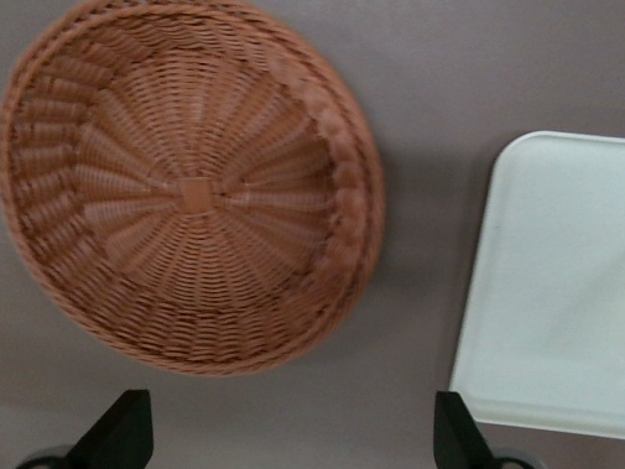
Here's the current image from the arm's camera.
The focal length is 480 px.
**Guess how far the spot at (381,401) is from the lens. Use a full sentence.**
The depth at the spot at (381,401) is 45.4 centimeters.

**Guess how far the spot at (46,197) is from the lens. Use a full sentence.**
The depth at the spot at (46,197) is 39.1 centimeters.

**Guess how far the spot at (329,323) is from the lens. Use a full sentence.**
The depth at the spot at (329,323) is 36.8 centimeters.

**Guess how far the spot at (182,98) is from the lens. Use a full sentence.**
The depth at the spot at (182,98) is 37.0 centimeters.

**Guess how far the spot at (47,370) is from the lens. Use a full sentence.**
The depth at the spot at (47,370) is 49.4 centimeters.

